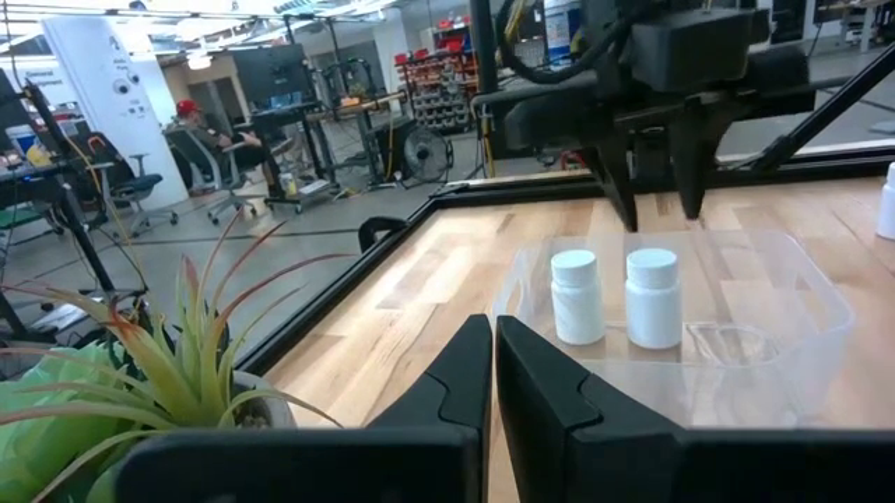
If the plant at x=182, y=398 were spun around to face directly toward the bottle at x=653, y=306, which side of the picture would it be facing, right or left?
Right
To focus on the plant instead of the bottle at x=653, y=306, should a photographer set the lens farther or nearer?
Nearer
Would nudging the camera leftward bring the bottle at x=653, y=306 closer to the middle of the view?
No
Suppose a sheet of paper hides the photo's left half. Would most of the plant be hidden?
Yes
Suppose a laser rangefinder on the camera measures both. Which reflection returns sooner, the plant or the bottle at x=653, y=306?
The plant
